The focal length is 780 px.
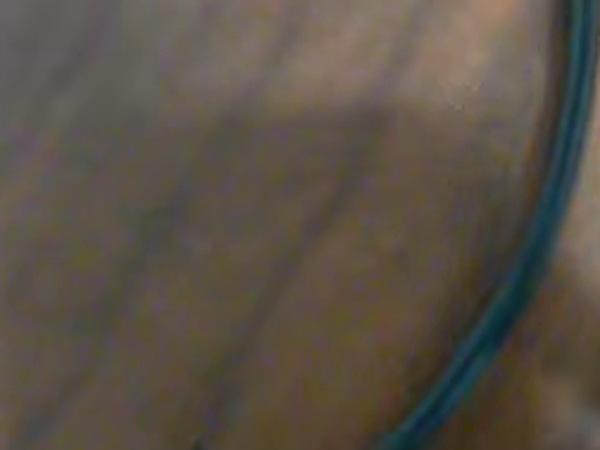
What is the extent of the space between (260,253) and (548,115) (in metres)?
0.042

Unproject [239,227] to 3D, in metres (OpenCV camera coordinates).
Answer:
(-0.007, 0.000, 0.106)

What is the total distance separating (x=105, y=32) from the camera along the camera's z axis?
112mm

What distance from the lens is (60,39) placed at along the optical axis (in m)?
0.113

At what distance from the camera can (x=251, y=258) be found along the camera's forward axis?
0.344 ft

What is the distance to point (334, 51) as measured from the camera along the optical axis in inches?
4.18

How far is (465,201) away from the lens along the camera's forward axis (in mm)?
100

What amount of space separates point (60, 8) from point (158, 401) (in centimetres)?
5.5

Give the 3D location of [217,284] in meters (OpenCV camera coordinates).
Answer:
(-0.010, 0.008, 0.105)

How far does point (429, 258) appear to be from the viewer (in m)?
0.100

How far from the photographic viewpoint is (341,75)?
0.346ft

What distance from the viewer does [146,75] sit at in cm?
11.1

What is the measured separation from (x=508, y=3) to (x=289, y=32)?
0.030m

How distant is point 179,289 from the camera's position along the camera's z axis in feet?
0.348

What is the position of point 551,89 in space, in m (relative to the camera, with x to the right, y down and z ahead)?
(0.034, -0.018, 0.100)

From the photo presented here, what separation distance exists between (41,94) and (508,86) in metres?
0.063

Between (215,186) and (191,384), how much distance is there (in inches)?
1.02

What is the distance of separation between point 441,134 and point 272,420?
4.3cm
